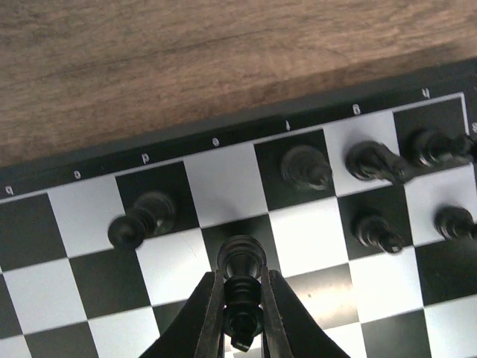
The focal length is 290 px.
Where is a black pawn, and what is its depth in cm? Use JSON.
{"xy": [305, 169], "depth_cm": 10.9}
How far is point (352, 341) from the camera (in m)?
0.141
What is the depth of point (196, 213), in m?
0.132
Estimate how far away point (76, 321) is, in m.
0.138
